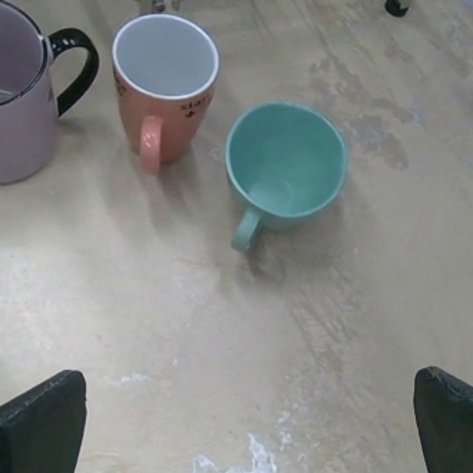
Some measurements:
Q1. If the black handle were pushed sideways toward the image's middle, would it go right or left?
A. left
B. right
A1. B. right

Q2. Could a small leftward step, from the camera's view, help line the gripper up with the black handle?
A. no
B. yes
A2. B. yes

